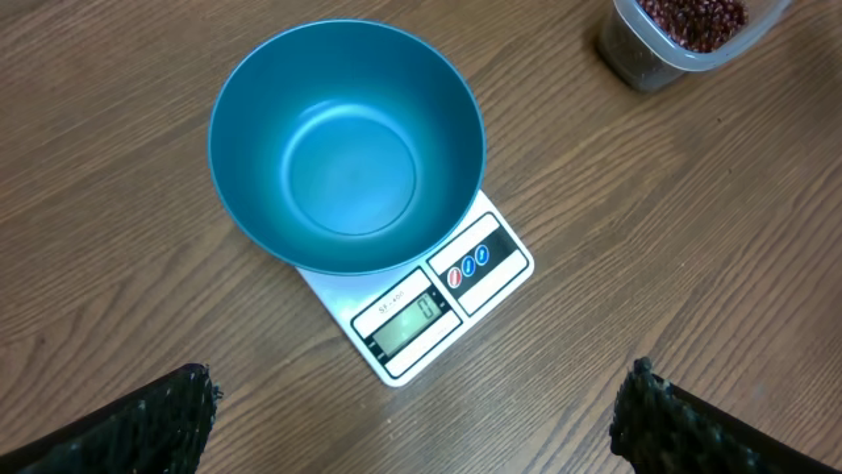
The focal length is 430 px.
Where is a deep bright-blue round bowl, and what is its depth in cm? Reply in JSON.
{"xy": [346, 133], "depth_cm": 32.8}
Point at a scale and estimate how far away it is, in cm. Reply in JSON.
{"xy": [408, 308], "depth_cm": 32.1}
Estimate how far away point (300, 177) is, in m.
0.32
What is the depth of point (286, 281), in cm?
33.4
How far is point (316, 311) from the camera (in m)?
0.33
